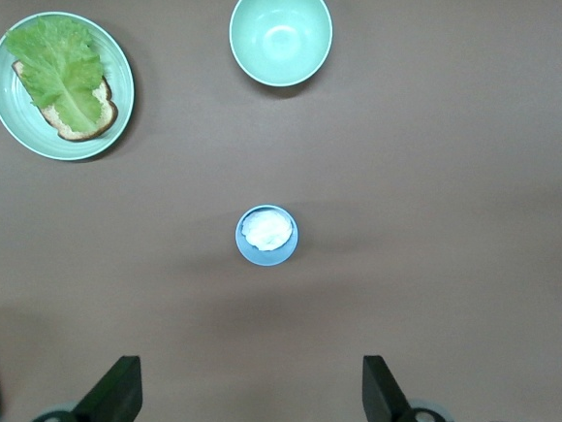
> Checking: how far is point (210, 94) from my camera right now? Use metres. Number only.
0.555
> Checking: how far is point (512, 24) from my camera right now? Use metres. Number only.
0.552
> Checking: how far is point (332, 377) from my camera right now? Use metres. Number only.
0.614
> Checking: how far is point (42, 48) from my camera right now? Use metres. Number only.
0.511
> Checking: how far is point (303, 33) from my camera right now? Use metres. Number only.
0.533
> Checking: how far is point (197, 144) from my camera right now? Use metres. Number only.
0.563
